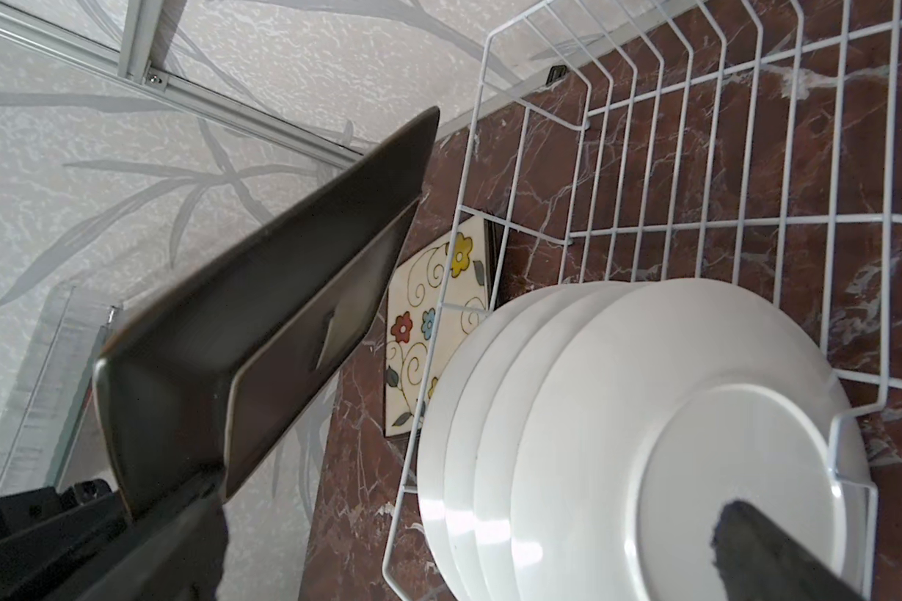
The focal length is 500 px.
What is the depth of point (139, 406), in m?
0.15
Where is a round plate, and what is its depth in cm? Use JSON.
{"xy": [689, 401], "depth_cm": 21.7}
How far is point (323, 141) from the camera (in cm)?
88.1
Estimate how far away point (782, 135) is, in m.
0.34
